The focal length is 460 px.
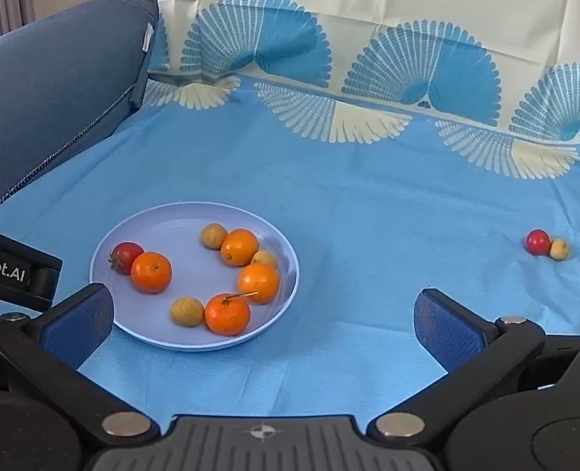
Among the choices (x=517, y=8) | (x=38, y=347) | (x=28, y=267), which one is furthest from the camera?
(x=517, y=8)

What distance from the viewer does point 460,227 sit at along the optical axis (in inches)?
21.20

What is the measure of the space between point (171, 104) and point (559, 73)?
0.662 meters

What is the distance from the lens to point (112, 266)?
0.427 metres

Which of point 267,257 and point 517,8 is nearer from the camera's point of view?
point 267,257

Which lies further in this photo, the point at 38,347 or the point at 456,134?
the point at 456,134

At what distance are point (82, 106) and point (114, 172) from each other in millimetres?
120

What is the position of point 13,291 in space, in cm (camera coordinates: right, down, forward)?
(-9.8, 2.3, 14.5)

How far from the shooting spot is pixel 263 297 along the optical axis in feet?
1.350

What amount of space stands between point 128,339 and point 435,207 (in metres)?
0.391

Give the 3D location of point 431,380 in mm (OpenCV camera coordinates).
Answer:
(120, 125, 373)

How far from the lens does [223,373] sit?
36.8 cm

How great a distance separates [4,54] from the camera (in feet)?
1.582

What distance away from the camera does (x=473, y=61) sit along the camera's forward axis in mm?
691

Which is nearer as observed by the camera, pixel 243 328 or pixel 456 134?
pixel 243 328

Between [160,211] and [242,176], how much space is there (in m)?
0.137

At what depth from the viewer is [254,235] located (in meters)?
0.485

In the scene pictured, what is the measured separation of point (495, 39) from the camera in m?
0.667

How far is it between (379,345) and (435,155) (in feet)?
1.182

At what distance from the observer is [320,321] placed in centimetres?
42.0

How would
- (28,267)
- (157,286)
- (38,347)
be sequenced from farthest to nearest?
1. (157,286)
2. (28,267)
3. (38,347)

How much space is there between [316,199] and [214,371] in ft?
0.872

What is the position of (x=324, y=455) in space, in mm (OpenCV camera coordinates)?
(5, 29, 56)
